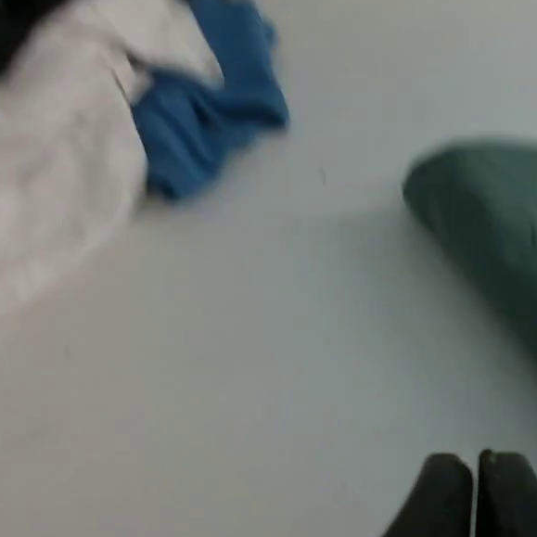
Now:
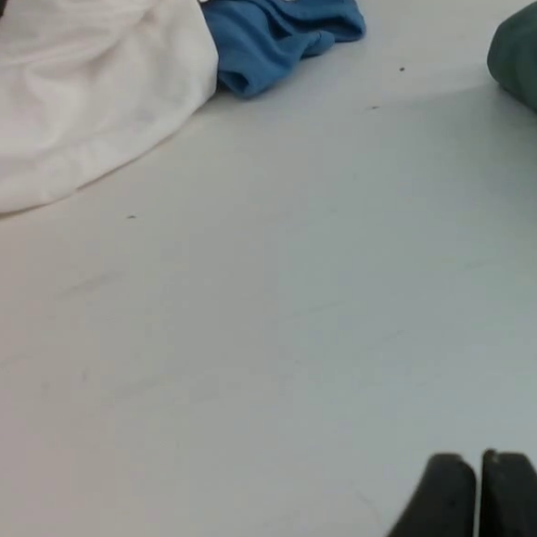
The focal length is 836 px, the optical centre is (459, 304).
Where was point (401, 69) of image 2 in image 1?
[324, 181]
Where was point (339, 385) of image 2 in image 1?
out of view
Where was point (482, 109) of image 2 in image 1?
[396, 237]
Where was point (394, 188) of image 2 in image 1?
[308, 324]
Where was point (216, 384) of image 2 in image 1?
[132, 534]
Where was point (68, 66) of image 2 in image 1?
[1, 179]
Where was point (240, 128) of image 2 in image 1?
[166, 238]
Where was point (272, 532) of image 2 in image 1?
out of view
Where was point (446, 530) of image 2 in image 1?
on the gripper
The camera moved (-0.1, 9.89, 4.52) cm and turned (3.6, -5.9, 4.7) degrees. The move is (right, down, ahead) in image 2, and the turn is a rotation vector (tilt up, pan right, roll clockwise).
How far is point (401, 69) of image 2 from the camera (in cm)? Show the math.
Match in image 1: (324, 181)
Lens distortion: small
Without the rotation = (324, 181) rotated by (-3.6, 5.9, -4.7) degrees = (404, 243)
Disparity in y = 243 - 69 = 174 px
Pixels from centre = 243 - 304 = -61 px
Depth = (focal length * move down - pixels from centre * move ahead) / disparity = (836 * 9.89 - (-61) * 4.52) / 174 = (8268.04 - (-275.72)) / 174 = 8543.76 / 174 = 49.1 cm
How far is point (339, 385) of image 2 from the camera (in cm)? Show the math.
Match in image 1: out of view, so can't triangulate
Estimated depth ≈ 31.1 cm
